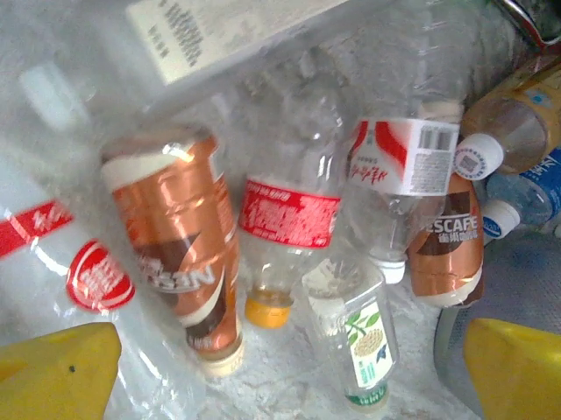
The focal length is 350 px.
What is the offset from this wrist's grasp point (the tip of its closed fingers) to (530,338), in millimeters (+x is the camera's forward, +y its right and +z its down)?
(-17, 54, -6)

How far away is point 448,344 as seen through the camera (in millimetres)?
365

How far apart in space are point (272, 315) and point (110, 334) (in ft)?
0.46

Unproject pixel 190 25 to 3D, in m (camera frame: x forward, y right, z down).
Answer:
(0.150, -0.041, -0.081)

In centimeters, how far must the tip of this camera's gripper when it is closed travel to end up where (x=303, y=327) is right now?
20.7

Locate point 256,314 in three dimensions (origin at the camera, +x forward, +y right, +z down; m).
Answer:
(0.221, -0.018, 0.067)

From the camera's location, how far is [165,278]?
0.18 m

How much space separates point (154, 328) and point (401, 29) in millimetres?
271

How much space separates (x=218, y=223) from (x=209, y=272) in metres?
0.03

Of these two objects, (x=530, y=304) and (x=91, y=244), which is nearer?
(x=91, y=244)

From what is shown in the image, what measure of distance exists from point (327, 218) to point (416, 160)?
0.07 meters

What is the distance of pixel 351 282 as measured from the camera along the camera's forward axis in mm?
233

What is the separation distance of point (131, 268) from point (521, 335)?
0.21 meters

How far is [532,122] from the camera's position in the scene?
23.7cm

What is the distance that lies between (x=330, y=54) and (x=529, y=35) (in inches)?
8.42

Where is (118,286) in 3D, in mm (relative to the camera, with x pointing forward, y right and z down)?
(178, -86, 40)

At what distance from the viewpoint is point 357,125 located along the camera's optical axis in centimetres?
24.0

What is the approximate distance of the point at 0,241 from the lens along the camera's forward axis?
0.491 feet

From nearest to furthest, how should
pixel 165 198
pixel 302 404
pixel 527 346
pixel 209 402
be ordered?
pixel 527 346, pixel 165 198, pixel 209 402, pixel 302 404

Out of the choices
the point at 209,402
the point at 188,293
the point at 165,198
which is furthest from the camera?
the point at 209,402

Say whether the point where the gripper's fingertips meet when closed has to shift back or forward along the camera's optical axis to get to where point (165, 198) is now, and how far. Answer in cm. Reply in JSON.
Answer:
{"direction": "forward", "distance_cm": 6.7}

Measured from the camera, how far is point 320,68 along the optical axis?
242 millimetres

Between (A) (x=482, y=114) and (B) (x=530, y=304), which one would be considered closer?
(A) (x=482, y=114)

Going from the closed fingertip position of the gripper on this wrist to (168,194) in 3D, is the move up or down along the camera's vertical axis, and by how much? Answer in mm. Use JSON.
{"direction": "up", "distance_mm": 42}

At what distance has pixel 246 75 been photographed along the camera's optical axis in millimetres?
222

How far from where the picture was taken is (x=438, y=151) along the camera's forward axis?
224 mm

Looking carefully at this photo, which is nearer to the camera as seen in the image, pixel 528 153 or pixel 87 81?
pixel 87 81
